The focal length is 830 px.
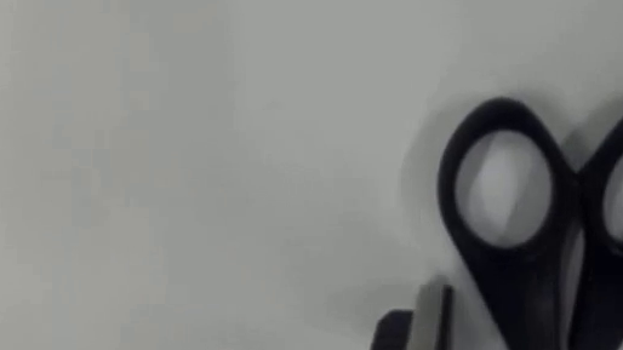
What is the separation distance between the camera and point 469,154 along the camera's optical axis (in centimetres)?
14.9

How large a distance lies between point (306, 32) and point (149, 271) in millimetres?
54

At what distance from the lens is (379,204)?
15.3 cm

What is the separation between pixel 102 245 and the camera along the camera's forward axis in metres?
0.16

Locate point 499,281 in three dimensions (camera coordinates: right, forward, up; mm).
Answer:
(36, 152, -20)

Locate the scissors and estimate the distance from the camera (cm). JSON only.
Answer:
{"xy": [533, 315], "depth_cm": 15.4}

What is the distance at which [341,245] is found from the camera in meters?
0.16

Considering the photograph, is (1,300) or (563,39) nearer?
(563,39)

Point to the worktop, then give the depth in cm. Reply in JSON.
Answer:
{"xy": [10, 165], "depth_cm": 15.5}

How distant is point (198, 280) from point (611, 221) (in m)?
0.08

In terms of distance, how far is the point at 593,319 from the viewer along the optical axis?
0.15 m

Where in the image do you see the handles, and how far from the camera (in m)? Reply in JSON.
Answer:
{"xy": [609, 309], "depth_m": 0.153}

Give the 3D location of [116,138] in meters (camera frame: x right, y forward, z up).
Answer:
(-0.034, 0.152, 0.006)

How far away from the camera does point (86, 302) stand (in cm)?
16.3

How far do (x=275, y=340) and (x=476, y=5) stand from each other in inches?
2.93

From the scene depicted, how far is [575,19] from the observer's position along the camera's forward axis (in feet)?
0.46

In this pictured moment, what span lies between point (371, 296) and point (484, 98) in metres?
0.04

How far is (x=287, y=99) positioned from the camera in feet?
0.49
